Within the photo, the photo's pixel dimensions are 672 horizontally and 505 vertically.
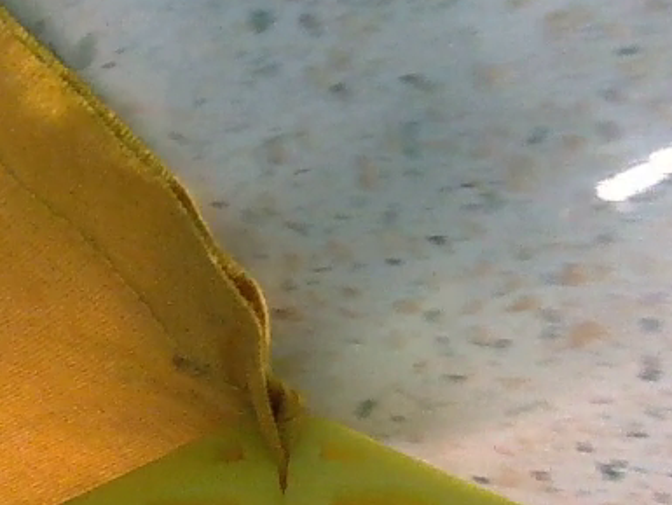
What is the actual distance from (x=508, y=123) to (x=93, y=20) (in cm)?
4.8

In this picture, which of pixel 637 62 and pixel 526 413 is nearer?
pixel 637 62

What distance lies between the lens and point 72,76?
0.07 m

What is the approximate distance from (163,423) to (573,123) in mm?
66

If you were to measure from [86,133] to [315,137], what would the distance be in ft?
0.09

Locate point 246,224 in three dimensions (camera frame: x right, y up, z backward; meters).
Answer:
(-0.011, 0.003, -0.084)

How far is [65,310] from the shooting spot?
0.289 ft

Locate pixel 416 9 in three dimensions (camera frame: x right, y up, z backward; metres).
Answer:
(0.008, 0.026, -0.071)

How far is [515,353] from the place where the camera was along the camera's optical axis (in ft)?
0.30

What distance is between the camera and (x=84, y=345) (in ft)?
0.30

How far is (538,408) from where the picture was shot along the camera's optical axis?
0.10 metres

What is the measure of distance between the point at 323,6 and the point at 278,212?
2.5 centimetres

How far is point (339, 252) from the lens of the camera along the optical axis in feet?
0.28

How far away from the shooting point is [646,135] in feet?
0.25

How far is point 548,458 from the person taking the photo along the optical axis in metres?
0.10

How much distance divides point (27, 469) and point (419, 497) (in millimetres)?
62

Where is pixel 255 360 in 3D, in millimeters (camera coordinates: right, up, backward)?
(-10, -14, -87)

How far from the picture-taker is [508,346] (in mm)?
90

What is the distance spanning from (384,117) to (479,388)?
3.9 cm

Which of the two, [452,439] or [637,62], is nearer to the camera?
[637,62]
